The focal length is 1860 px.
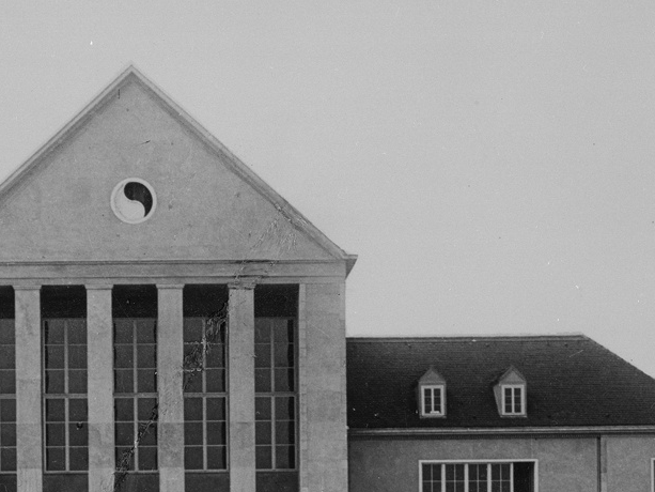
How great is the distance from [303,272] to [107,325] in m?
5.13

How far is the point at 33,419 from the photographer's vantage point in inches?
1805

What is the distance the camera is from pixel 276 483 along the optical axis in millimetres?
47309

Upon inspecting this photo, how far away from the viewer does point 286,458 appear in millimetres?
47561

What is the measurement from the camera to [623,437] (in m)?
49.8

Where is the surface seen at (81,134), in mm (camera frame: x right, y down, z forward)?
(-6191, -2818, 46661)

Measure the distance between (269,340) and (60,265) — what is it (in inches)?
230

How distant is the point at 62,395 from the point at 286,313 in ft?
20.3

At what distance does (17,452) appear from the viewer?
151 feet

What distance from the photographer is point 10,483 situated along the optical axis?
4623 cm

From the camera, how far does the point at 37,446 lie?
45.8 m

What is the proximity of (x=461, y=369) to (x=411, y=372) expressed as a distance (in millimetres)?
1435

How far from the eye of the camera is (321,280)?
1850 inches

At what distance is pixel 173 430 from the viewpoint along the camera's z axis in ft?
152

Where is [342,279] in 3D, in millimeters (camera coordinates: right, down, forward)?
(370, 854, 47222)

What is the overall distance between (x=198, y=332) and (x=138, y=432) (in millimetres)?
2957

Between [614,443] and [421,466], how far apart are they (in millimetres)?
5115

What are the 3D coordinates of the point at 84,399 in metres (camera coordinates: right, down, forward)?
(-6.14, 3.89, 46.79)
